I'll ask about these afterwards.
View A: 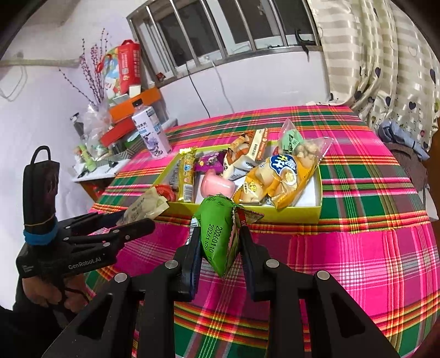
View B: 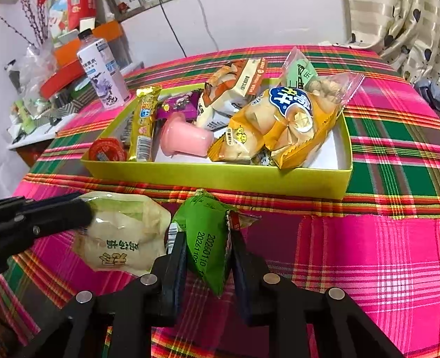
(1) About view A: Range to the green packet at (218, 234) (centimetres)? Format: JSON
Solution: {"value_cm": 9.9}
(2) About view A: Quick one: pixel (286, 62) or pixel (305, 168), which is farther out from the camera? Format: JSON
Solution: {"value": "pixel (286, 62)"}
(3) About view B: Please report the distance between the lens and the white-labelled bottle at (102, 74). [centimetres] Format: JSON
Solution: {"value_cm": 33.4}
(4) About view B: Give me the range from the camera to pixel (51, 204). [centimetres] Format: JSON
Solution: {"value_cm": 10.7}
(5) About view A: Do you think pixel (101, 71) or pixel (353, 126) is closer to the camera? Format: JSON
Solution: {"value": "pixel (353, 126)"}
